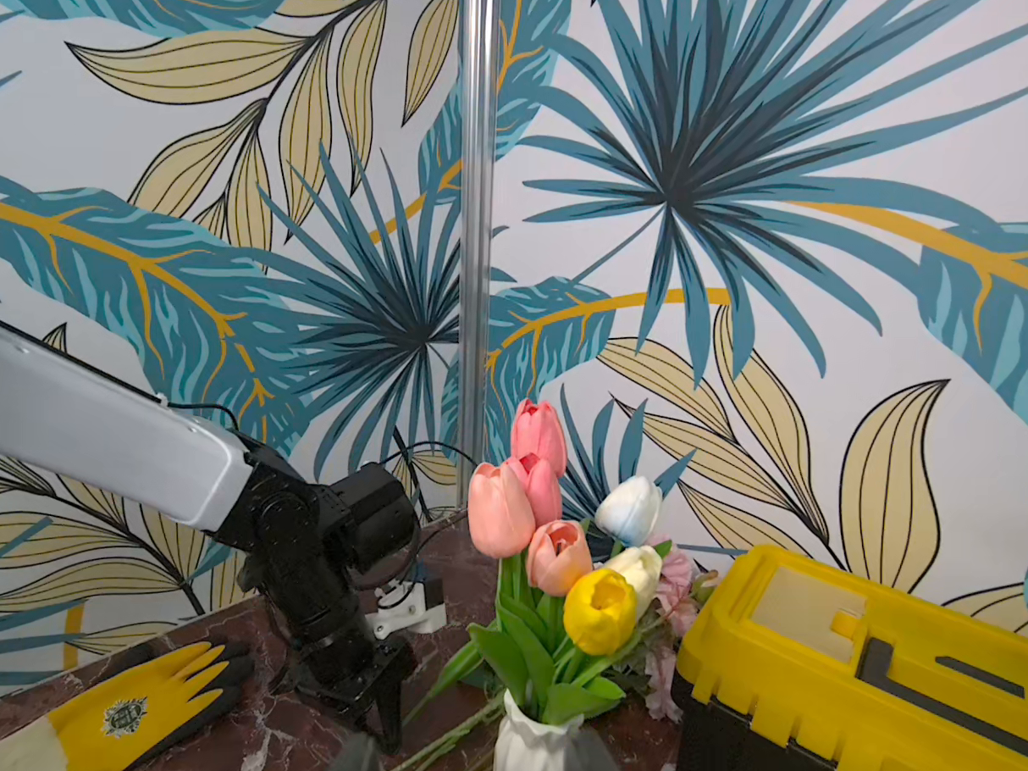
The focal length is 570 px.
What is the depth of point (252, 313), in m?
0.69
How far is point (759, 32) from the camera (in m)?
0.53
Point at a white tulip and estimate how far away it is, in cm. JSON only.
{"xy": [627, 515], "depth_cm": 34.4}
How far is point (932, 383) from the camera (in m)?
0.49
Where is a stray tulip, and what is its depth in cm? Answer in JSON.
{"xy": [559, 551], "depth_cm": 28.4}
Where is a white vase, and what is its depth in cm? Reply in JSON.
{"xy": [530, 748], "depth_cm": 36.1}
